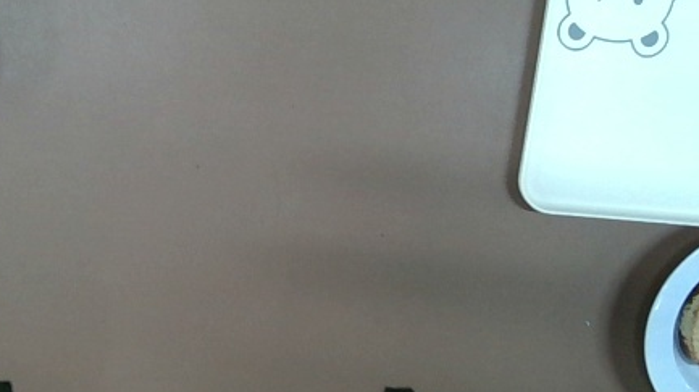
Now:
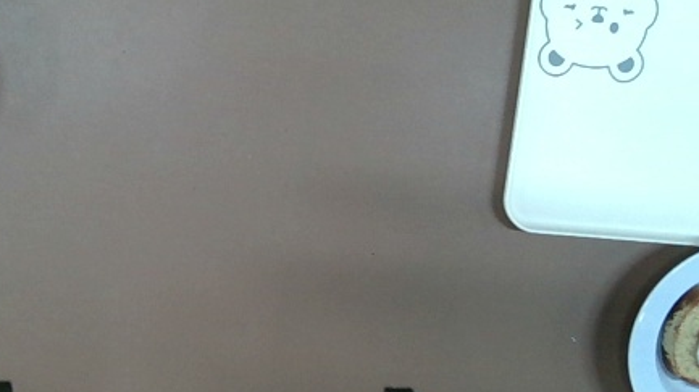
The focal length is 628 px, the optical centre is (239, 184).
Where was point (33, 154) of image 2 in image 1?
[30, 131]
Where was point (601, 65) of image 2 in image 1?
[623, 39]
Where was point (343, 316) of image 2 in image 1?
[350, 299]
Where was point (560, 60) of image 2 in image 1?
[581, 33]
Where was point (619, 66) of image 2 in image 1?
[642, 40]
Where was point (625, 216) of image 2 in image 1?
[645, 197]
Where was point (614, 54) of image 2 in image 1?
[637, 26]
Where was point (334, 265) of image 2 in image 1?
[342, 246]
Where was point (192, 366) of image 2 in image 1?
[196, 350]
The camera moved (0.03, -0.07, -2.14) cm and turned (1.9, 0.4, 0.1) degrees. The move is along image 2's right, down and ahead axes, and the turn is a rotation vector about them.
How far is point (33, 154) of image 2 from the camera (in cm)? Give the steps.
Same point in image 1: (30, 131)
Lens distortion: small
Corrected for the turn = (30, 131) rotated by (-1.9, -0.4, -0.1) degrees = (26, 152)
Disparity in x = 26 - 33 = -7 px, too small to triangulate
Depth by eye ≈ 61.1 cm
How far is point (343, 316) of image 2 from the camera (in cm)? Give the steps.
Same point in image 1: (350, 299)
Lens distortion: small
Corrected for the turn = (350, 299) rotated by (-1.9, -0.4, -0.1) degrees = (346, 320)
Disparity in y = 320 - 316 = 4 px, too small to triangulate
Depth by eye ≈ 63.5 cm
